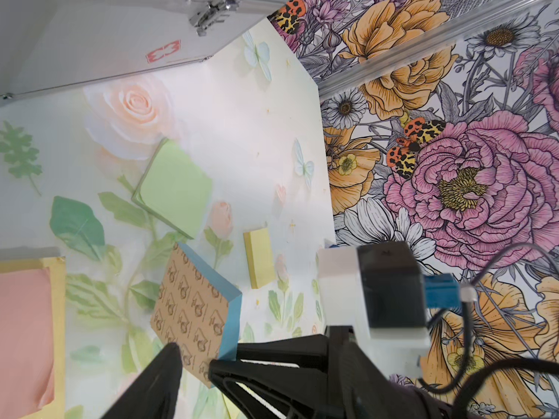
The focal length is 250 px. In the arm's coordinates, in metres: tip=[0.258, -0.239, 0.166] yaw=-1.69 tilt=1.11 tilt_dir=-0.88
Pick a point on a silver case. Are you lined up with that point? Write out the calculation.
Silver case: at (69, 38)
Spot straight below the gripper: (84, 319)
Gap right in the image: about -0.057 m
Gap up in the image: about 0.147 m
Image right, in the arm's axes = (cos(yaw), sin(yaw)) = (cos(-1.69), sin(-1.69)) = (-0.119, -0.993)
Image up, in the arm's axes = (-sin(yaw), cos(yaw)) = (0.993, -0.119)
Move = gap right * image right + gap up * image up = -0.057 * (-0.119, -0.993) + 0.147 * (0.993, -0.119) = (0.153, 0.039) m
New position = tip + move = (0.258, -0.239) + (0.153, 0.039) = (0.411, -0.200) m
Length of the move = sqrt(0.153^2 + 0.039^2) = 0.158 m
Lined up (within 0.02 m)? 0.158 >= 0.02, so no
